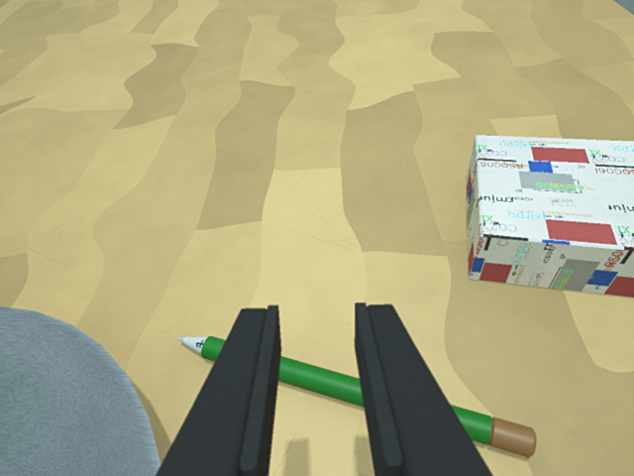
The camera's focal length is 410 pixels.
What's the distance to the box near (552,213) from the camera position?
6.8 inches.
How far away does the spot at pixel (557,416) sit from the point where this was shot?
5.8 inches.
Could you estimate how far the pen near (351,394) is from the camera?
6.0 inches.
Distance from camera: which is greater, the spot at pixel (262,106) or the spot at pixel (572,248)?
The spot at pixel (262,106).
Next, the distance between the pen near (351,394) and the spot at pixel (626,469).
3.6 inches.
